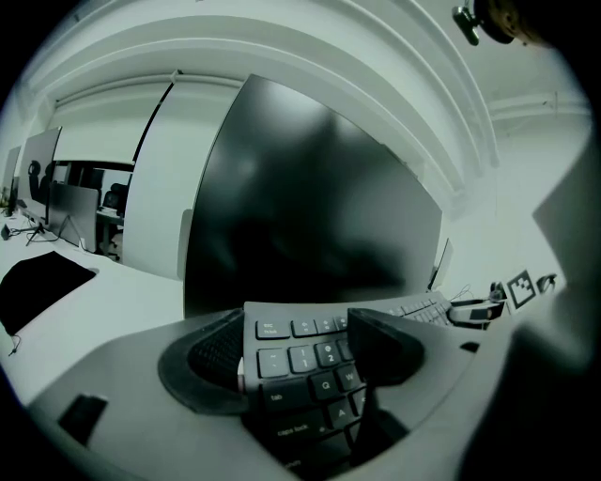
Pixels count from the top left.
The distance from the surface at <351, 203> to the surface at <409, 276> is 23 centimeters.
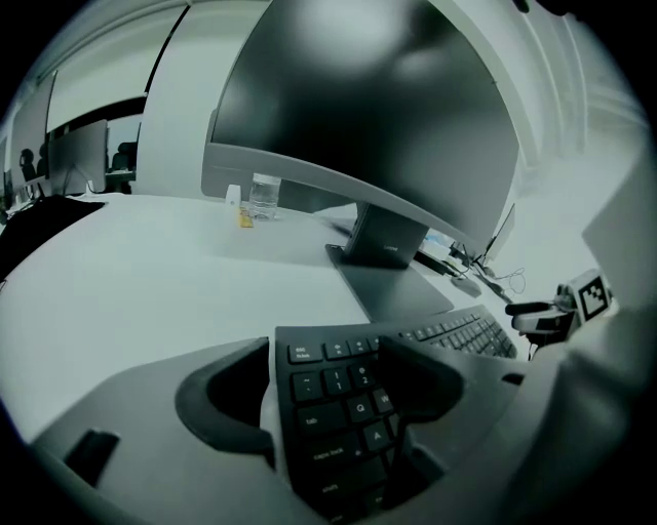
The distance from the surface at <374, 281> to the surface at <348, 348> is 14 centimeters.
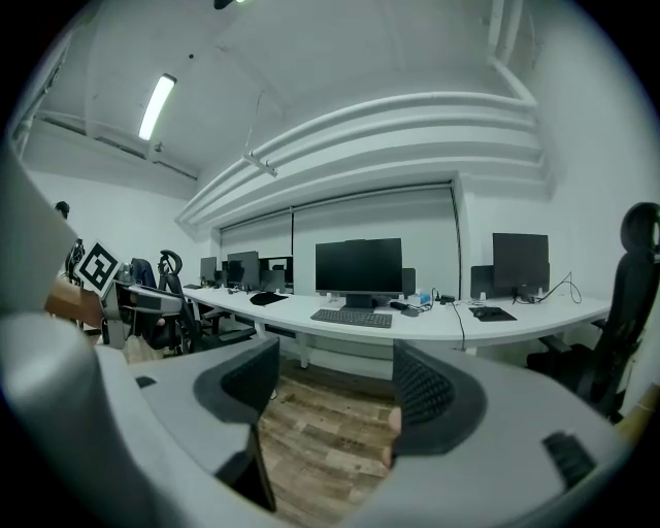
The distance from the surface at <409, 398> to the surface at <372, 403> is 137 centimeters.
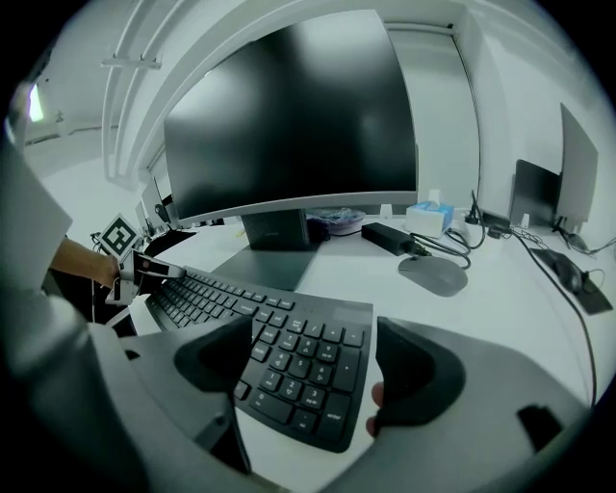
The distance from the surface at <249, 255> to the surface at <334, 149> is 29 centimeters.
